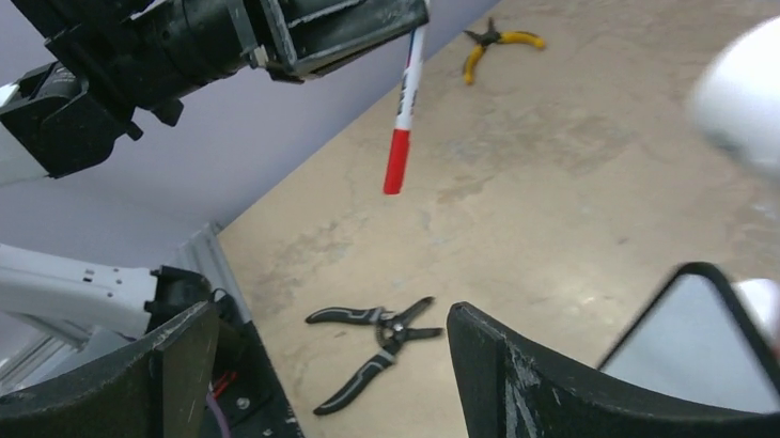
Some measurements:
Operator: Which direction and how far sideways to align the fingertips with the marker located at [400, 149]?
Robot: 0.041 m to the right
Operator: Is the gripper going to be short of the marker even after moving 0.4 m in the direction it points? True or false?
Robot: false
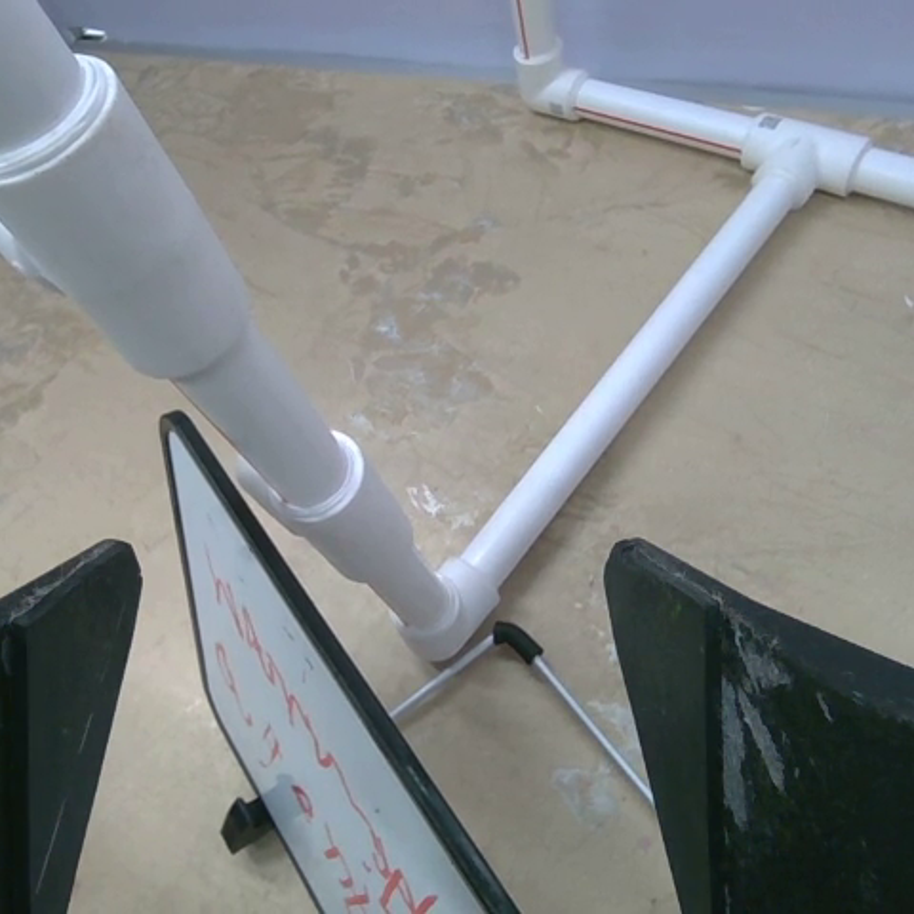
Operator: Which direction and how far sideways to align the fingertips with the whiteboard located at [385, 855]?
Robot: 0.003 m to the right
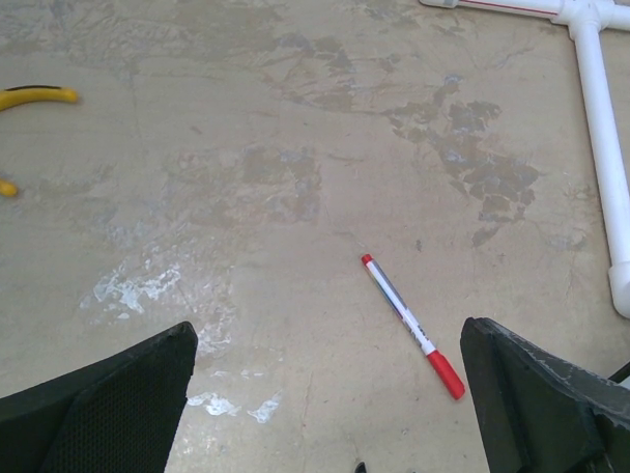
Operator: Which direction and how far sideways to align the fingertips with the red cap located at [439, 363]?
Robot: 0.073 m to the right
